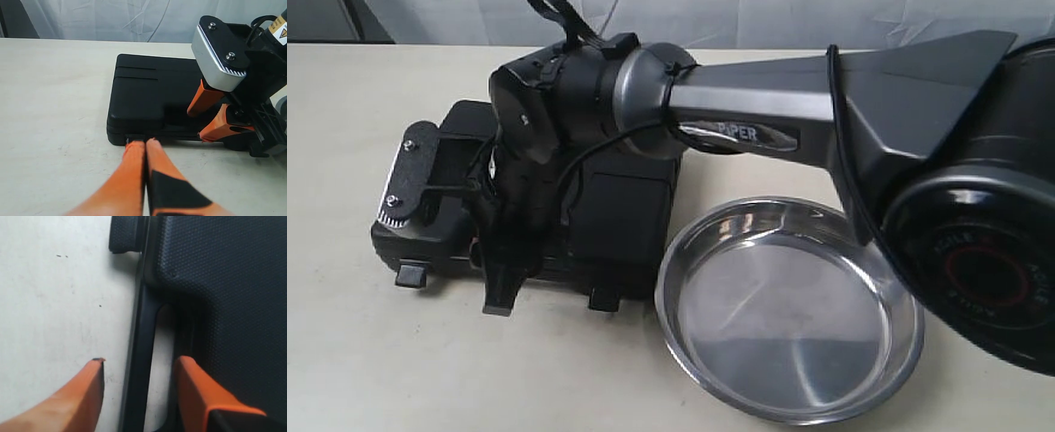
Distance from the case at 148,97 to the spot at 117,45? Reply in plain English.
I'd say 14 inches.
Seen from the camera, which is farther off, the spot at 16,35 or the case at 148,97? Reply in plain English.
Farther: the spot at 16,35
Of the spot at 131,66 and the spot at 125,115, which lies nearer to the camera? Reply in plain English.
The spot at 125,115 is the nearer one.
